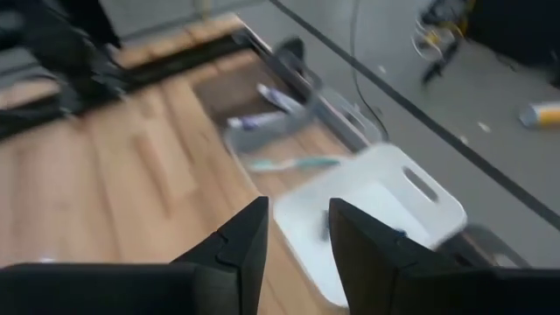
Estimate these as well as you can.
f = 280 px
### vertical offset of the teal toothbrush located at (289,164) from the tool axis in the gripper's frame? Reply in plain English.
The up/down offset of the teal toothbrush located at (289,164) from the tool axis, in the gripper's frame, is 0.118 meters down.

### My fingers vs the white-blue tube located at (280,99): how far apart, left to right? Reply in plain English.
With respect to the gripper tips, the lateral displacement of the white-blue tube located at (280,99) is 0.006 meters to the left.

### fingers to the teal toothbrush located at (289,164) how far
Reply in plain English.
Measured at the fingertips, my distance to the teal toothbrush located at (289,164) is 0.363 meters.

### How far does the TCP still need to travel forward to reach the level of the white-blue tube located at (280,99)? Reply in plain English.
The axial distance from the jaws to the white-blue tube located at (280,99) is 0.447 meters.

